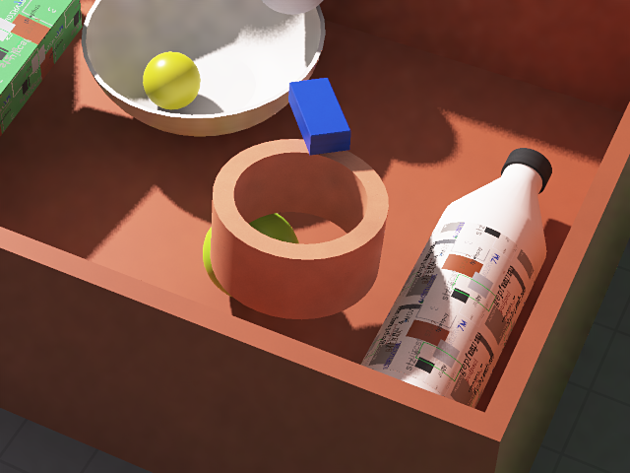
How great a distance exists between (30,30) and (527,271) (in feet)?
1.176

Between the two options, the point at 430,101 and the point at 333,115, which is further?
the point at 430,101

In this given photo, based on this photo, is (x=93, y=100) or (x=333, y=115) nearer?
(x=333, y=115)

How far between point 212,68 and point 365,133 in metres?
0.125

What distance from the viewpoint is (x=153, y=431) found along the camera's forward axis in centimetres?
77.1

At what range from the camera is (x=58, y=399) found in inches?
31.29

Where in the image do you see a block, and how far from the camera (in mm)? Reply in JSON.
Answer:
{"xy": [319, 116], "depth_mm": 823}

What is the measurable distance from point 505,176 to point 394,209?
0.276ft

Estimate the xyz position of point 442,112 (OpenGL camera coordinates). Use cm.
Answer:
(8.9, 8.7, -98.8)

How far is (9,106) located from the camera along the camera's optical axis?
36.03 inches

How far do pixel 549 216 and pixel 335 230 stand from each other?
14.2 cm

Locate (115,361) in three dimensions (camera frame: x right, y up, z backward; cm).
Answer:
(-10.3, -6.5, -73.1)

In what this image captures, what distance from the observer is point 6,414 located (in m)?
0.836

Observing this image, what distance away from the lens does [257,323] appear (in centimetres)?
87.3

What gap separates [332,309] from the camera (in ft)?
2.605

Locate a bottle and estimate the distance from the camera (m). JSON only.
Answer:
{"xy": [468, 286], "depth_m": 0.804}

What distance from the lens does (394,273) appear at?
2.943 ft

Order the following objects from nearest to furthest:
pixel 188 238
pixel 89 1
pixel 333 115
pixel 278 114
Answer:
pixel 333 115 → pixel 188 238 → pixel 278 114 → pixel 89 1

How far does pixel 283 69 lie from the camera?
0.999m
